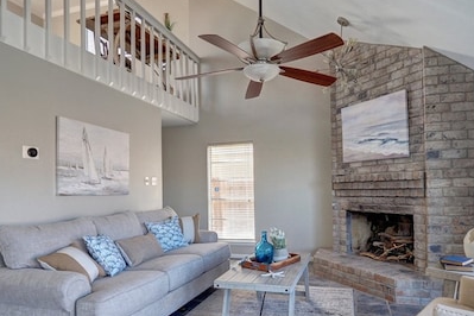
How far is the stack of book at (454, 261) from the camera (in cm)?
242.4
